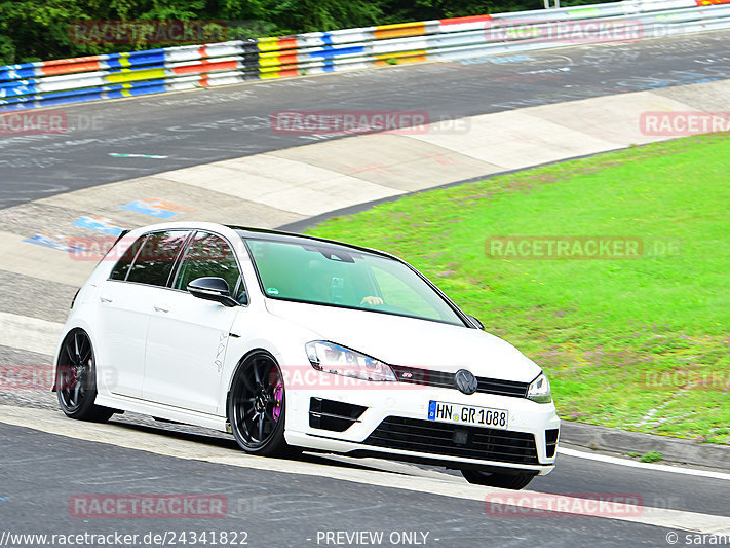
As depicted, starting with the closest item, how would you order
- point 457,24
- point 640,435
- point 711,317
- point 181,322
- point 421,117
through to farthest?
point 181,322 → point 640,435 → point 711,317 → point 421,117 → point 457,24

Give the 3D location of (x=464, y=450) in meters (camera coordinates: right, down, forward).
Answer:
(0.61, 1.08, 13.58)

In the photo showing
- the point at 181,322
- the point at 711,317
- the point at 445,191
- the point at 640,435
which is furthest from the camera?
the point at 445,191

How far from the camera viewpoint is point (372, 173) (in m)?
43.1

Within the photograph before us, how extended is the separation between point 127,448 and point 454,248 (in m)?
18.5

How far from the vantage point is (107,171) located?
41.3 m

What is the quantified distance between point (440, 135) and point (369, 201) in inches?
354

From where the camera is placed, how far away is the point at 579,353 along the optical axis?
2305cm

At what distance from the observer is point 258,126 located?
4913 cm

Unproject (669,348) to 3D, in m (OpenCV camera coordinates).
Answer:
(3.10, 0.75, 22.54)

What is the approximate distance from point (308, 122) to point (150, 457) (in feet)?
122

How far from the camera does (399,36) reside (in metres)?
64.2

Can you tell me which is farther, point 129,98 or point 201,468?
point 129,98

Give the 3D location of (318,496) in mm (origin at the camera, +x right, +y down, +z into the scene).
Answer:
(-242, 1160, 11595)

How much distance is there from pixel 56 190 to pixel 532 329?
1547 cm

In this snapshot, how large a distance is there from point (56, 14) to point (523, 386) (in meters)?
50.5

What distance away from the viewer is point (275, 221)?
36.2 meters

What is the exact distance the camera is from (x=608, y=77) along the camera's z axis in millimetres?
58228

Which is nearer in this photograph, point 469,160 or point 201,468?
point 201,468

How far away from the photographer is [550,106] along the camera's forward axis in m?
52.9

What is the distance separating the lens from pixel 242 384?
565 inches

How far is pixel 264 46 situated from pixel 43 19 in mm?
6775

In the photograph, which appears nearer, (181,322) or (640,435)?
(181,322)
